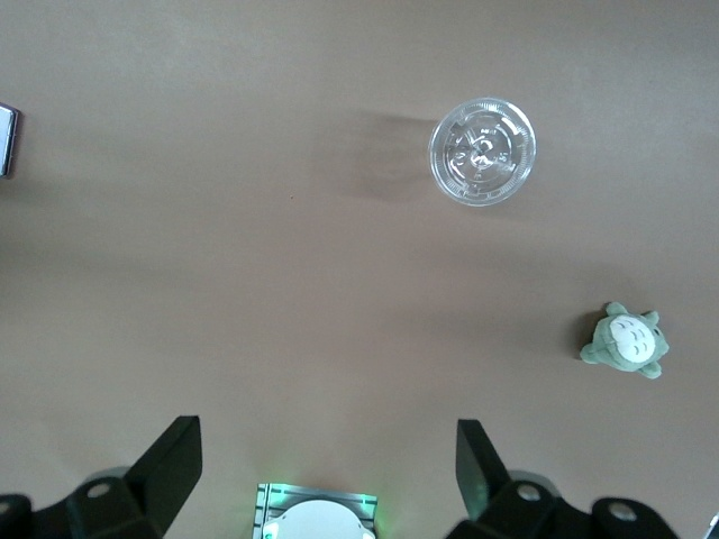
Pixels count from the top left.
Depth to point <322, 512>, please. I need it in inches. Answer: 26.7 in
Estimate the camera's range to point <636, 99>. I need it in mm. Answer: 521 mm
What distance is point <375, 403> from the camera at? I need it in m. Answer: 0.651 m
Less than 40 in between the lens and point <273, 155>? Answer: Yes
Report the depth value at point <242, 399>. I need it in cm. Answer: 64.6 cm
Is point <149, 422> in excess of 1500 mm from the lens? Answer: No
